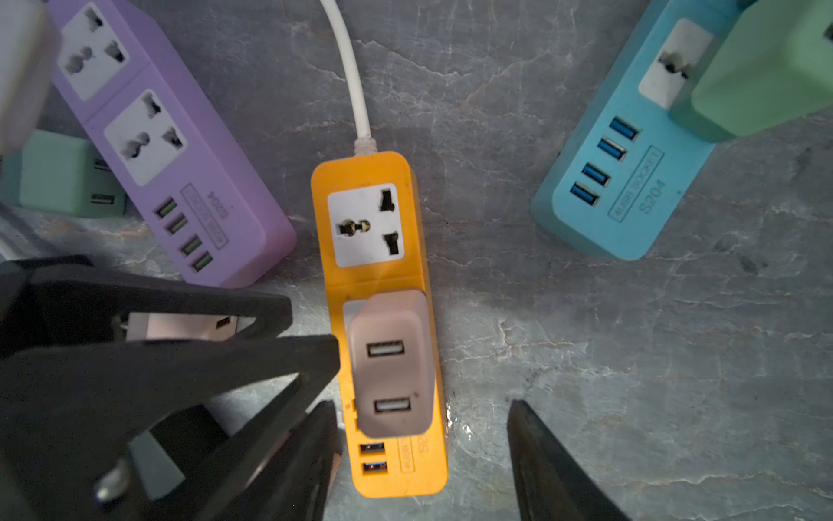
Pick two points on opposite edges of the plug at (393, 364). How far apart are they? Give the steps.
Physical span ~ 2.7 cm
Edge pixels: (352, 369), (433, 360)
Apparent span = sqrt((433 - 352)**2 + (369 - 360)**2) = 81 px
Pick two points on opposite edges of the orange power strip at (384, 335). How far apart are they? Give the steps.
Physical span ~ 15.8 cm
Edge pixels: (360, 156), (407, 495)
Apparent span = sqrt((407 - 360)**2 + (495 - 156)**2) = 342 px
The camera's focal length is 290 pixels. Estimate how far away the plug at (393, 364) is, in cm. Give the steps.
Depth = focal length * physical span / apparent span = 290 * 2.7 / 81 = 9.7 cm
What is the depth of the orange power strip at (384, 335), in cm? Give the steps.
Depth = focal length * physical span / apparent span = 290 * 15.8 / 342 = 13.4 cm
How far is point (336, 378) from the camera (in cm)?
17.8
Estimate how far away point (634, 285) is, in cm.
16.2
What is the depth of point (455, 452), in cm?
17.5
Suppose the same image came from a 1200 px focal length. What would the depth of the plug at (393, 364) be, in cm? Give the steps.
Depth = focal length * physical span / apparent span = 1200 * 2.7 / 81 = 40.0 cm
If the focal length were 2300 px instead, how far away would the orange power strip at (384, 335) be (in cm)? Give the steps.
Depth = focal length * physical span / apparent span = 2300 * 15.8 / 342 = 106.3 cm
